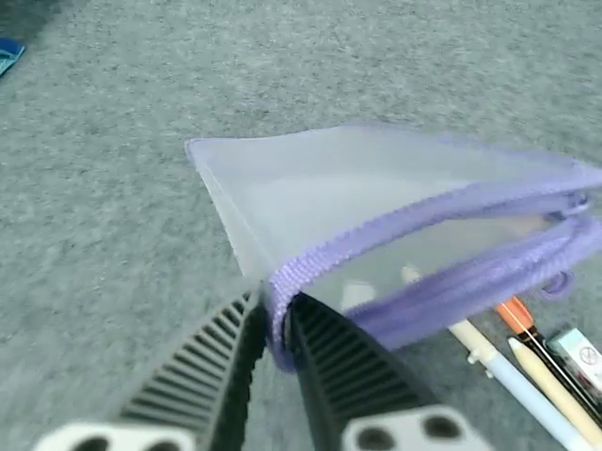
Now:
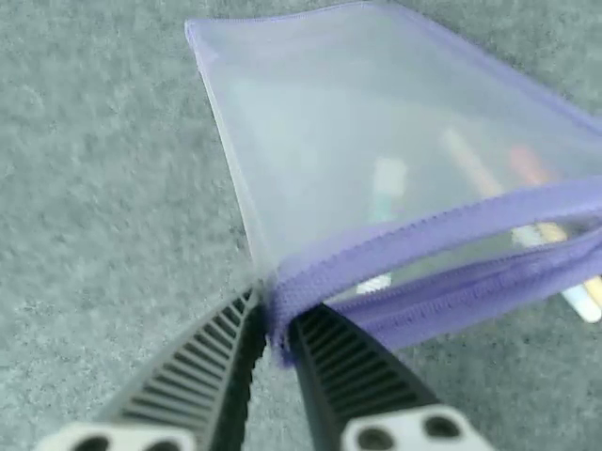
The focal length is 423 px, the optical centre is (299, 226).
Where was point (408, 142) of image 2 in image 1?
[373, 268]
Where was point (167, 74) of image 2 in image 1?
[157, 197]
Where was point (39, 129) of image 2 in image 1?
[22, 233]
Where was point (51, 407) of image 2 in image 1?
out of view
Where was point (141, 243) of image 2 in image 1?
[91, 354]
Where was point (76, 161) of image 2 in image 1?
[48, 265]
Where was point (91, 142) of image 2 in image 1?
[69, 249]
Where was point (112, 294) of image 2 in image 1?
[44, 410]
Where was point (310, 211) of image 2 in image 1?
hidden
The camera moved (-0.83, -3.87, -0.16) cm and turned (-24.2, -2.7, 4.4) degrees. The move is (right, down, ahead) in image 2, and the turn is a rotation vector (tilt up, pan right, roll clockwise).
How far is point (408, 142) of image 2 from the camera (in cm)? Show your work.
Match in image 1: (373, 268)
Lens distortion: small
Without the rotation = (373, 268) rotated by (24.2, 2.7, -4.4) degrees = (394, 77)
Parallax in y = 77 - 142 = -65 px
Pixels from centre = 77 - 226 = -149 px
Depth = (focal length × move down - pixels from centre × move ahead) / parallax = (423 × (-3.87) - (-149) × (-0.16)) / (-65) = (-1637.01 - 23.84) / (-65) = -1660.85 / (-65) = 25.6 cm
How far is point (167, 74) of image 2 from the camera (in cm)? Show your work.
Match in image 1: (157, 197)
Lens distortion: small
Without the rotation = (157, 197) rotated by (24.2, 2.7, -4.4) degrees = (154, 15)
Parallax in y = 15 - 74 = -59 px
Pixels from centre = 15 - 226 = -211 px
Depth = (focal length × move down - pixels from centre × move ahead) / parallax = (423 × (-3.87) - (-211) × (-0.16)) / (-59) = (-1637.01 - 33.76) / (-59) = -1670.77 / (-59) = 28.3 cm
